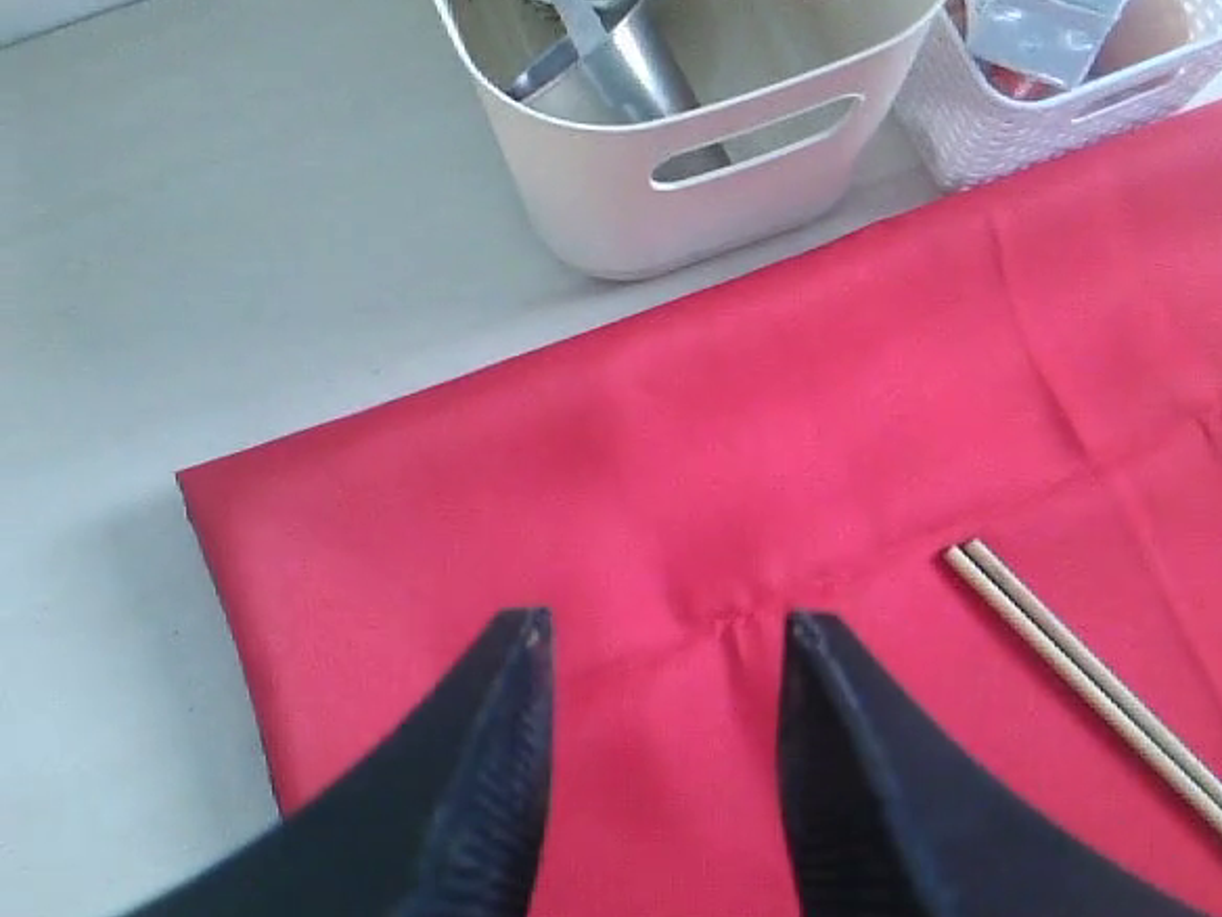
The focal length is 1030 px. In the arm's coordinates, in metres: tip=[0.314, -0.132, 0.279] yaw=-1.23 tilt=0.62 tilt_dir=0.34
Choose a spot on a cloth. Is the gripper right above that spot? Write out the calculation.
Cloth: pixel (733, 480)
Where the gripper would land: (665, 682)
Offset right in the image ~ 0.028 m
Offset up in the image ~ 0.081 m
Image right, in the arm's axes = (cos(yaw), sin(yaw)) = (cos(-1.23), sin(-1.23)) = (0.334, -0.942)
Image up, in the arm's axes = (-sin(yaw), cos(yaw)) = (0.942, 0.334)
Move = offset right * image right + offset up * image up = 0.028 * (0.334, -0.942) + 0.081 * (0.942, 0.334) = (0.086, 0.001) m
New position = tip + move = (0.314, -0.132) + (0.086, 0.001) = (0.400, -0.131) m
Distance to move = sqrt(0.086**2 + 0.001**2) = 0.086 m
Lined up (within 0.02 m)? 0.086 >= 0.02, so no
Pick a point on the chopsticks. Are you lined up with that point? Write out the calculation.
Chopsticks: pixel (1130, 731)
Where the gripper would land: (665, 682)
Offset right in the image ~ 0.179 m
Offset up in the image ~ -0.016 m
Image right, in the arm's axes = (cos(yaw), sin(yaw)) = (cos(-1.23), sin(-1.23)) = (0.334, -0.942)
Image up, in the arm's axes = (-sin(yaw), cos(yaw)) = (0.942, 0.334)
Move = offset right * image right + offset up * image up = 0.179 * (0.334, -0.942) + (-0.016) * (0.942, 0.334) = (0.045, -0.174) m
New position = tip + move = (0.314, -0.132) + (0.045, -0.174) = (0.359, -0.306) m
Distance to move = sqrt(0.045**2 + (-0.174)**2) = 0.180 m
Lined up (within 0.02 m)? 0.180 >= 0.02, so no
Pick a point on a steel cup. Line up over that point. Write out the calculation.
Steel cup: pixel (630, 61)
Where the gripper would land: (665, 682)
Offset right in the image ~ -0.015 m
Offset up in the image ~ 0.233 m
Image right, in the arm's axes = (cos(yaw), sin(yaw)) = (cos(-1.23), sin(-1.23)) = (0.334, -0.942)
Image up, in the arm's axes = (-sin(yaw), cos(yaw)) = (0.942, 0.334)
Move = offset right * image right + offset up * image up = -0.015 * (0.334, -0.942) + 0.233 * (0.942, 0.334) = (0.214, 0.092) m
New position = tip + move = (0.314, -0.132) + (0.214, 0.092) = (0.528, -0.040) m
Distance to move = sqrt(0.214**2 + 0.092**2) = 0.233 m
Lined up before moving (within 0.02 m)? 0.233 >= 0.02, so no
